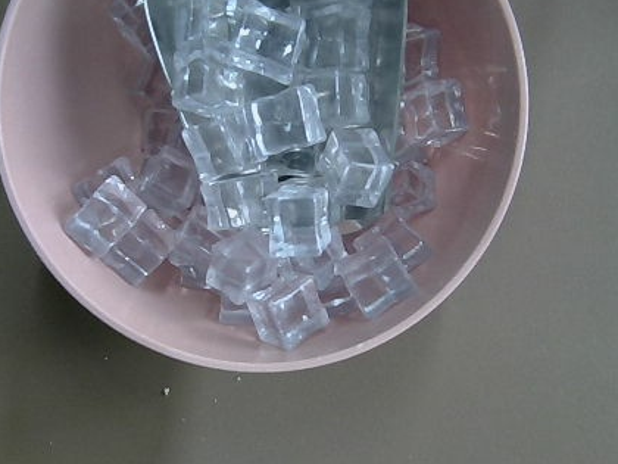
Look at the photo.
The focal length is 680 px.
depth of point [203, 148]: 26.7 cm.
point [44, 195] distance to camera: 27.1 cm.
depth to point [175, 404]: 34.3 cm.
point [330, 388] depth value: 34.7 cm.
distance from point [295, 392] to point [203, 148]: 14.4 cm.
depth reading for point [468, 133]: 29.8 cm.
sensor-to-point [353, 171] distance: 26.1 cm.
